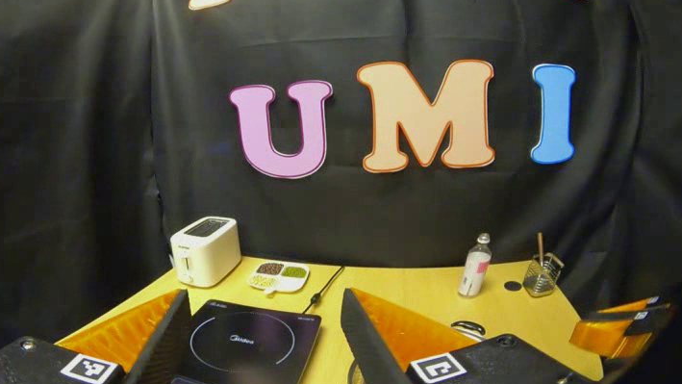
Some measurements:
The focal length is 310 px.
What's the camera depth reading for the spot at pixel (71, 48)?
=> 53.3 cm or so.
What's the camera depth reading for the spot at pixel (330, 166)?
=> 81.4 cm or so.
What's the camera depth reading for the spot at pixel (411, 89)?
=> 70.0 cm or so.
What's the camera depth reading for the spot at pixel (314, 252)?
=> 91.1 cm or so.
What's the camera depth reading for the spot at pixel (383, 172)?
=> 79.5 cm or so.
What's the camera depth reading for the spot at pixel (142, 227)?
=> 93.0 cm or so.
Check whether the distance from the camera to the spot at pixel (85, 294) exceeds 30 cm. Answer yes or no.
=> Yes.
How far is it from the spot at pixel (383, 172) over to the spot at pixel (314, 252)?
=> Roughly 34.2 cm.
